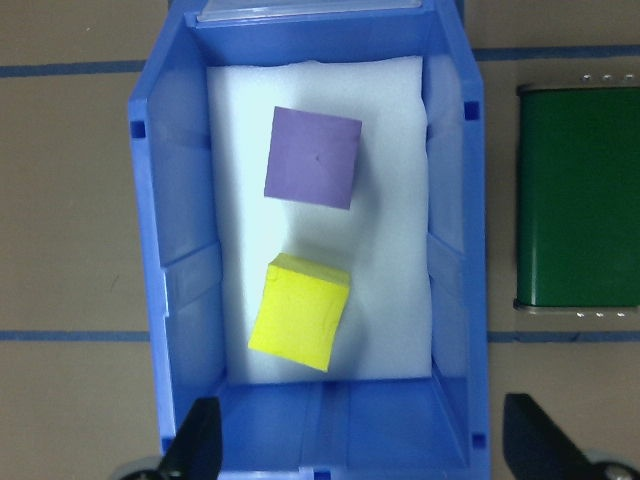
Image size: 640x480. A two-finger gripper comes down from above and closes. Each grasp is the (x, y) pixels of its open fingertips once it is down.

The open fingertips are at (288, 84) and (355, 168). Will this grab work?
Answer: No

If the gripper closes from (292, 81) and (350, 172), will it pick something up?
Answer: No

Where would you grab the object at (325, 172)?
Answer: [[261, 154], [369, 170]]

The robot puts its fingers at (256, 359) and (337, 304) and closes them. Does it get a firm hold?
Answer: No

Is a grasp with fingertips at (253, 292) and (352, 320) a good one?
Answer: Yes

